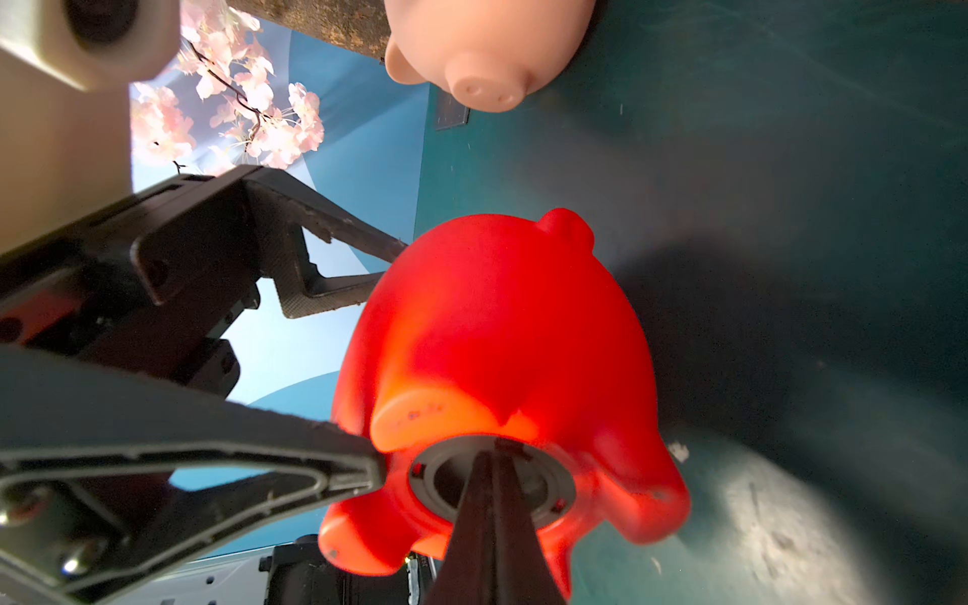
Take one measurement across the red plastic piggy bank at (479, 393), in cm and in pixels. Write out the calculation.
Real size ≈ 8.7 cm
Edges: (339, 379), (656, 412)
Size in pixels = √((656 − 339)² + (412 − 379)²) = 319 px
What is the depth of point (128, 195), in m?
0.118
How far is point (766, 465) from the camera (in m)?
0.089
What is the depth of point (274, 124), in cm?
48.2
